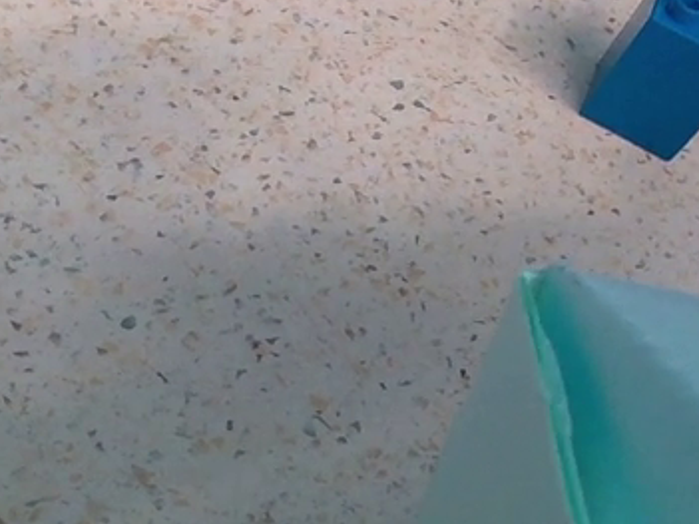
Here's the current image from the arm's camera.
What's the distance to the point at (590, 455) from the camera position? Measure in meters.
0.065
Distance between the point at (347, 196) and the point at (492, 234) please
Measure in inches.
1.6
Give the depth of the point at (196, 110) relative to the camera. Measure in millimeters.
204
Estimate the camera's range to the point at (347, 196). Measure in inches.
8.0
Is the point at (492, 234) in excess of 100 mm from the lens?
yes
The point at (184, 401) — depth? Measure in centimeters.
15.9
